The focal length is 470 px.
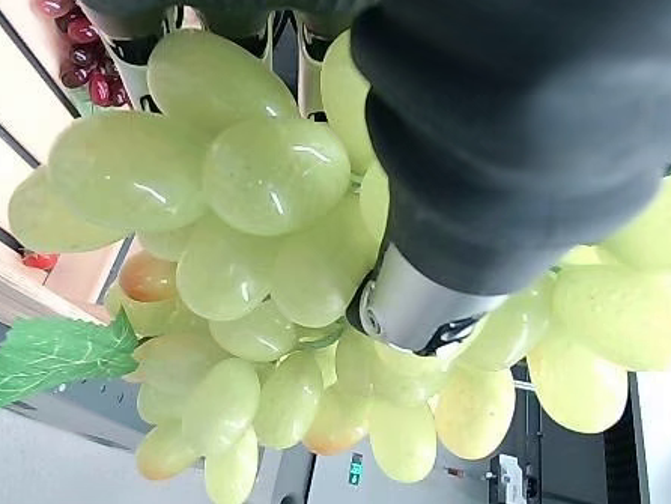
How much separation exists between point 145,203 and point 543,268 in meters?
0.079

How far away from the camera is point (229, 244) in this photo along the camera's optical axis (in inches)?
4.23

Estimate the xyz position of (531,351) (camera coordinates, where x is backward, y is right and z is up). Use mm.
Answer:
(-131, 54, -28)

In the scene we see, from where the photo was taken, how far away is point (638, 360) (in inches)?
4.57

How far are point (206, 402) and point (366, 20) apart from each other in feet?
0.363

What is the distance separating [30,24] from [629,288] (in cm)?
46.1

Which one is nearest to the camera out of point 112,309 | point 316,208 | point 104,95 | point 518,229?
point 518,229

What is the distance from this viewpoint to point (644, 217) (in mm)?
107

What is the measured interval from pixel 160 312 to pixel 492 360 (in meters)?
0.100

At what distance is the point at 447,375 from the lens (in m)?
0.139

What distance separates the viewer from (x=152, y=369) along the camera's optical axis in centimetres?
14.3

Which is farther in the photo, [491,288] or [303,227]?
[303,227]

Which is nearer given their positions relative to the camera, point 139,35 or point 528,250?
point 528,250

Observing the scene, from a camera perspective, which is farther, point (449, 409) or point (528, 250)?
point (449, 409)

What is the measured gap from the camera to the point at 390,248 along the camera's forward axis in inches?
3.30

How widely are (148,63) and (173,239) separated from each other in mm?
40

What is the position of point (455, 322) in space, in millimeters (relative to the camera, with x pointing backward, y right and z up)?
(-86, 22, -13)

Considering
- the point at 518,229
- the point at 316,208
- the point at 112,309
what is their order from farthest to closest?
the point at 112,309, the point at 316,208, the point at 518,229

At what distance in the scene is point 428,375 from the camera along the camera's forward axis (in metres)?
0.127

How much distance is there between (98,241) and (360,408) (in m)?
0.091

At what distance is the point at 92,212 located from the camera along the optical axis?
101 millimetres

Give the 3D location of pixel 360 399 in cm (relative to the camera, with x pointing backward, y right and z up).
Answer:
(-14.3, 0.8, -4.6)

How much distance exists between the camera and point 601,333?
11.7 centimetres
